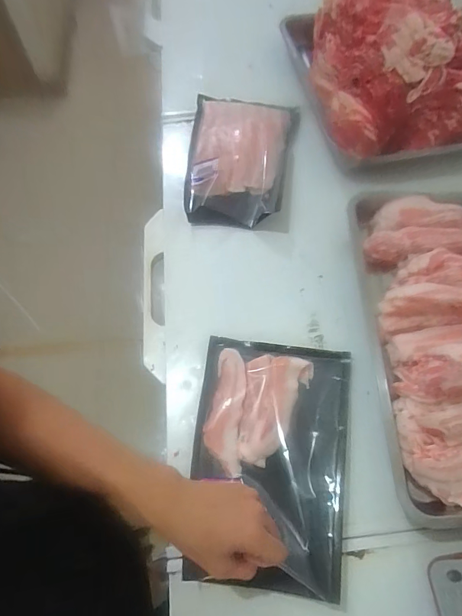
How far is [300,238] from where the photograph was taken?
0.646 metres

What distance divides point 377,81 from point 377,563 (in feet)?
2.262

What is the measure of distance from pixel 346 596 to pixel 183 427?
0.917ft

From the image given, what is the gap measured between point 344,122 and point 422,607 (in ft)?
2.354

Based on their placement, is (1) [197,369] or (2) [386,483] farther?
(1) [197,369]

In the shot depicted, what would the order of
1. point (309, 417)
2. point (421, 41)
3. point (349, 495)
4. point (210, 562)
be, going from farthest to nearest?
point (421, 41), point (309, 417), point (349, 495), point (210, 562)

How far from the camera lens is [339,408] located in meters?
0.518

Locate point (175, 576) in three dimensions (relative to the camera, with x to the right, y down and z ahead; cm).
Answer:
(-6.5, 31.6, 43.9)

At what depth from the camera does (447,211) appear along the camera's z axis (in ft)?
2.004

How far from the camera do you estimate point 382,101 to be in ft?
2.106

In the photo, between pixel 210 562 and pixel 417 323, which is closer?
pixel 210 562

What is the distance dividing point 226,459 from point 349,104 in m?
0.609

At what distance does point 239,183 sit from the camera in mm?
695

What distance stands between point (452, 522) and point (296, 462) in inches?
7.41

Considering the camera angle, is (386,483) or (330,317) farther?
(330,317)

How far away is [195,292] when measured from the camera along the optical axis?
2.056 ft

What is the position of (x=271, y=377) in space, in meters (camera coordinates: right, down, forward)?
(0.057, 0.096, 0.531)

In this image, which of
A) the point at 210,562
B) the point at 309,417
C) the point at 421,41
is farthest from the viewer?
the point at 421,41

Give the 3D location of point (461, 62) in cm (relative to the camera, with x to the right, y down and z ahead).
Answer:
(39.3, -41.6, 68.7)

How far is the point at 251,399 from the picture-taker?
0.522 metres

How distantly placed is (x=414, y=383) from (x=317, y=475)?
0.557 ft

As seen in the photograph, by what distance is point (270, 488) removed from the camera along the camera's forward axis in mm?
462

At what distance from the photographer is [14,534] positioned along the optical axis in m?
0.358
